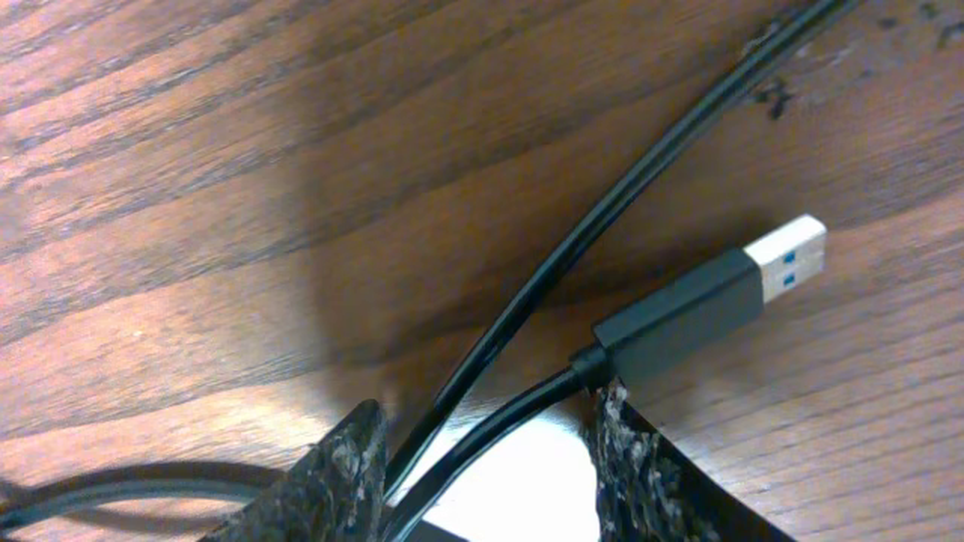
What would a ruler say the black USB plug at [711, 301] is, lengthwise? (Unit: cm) ~4.8 cm.
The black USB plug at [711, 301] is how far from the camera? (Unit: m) ~0.084 m.
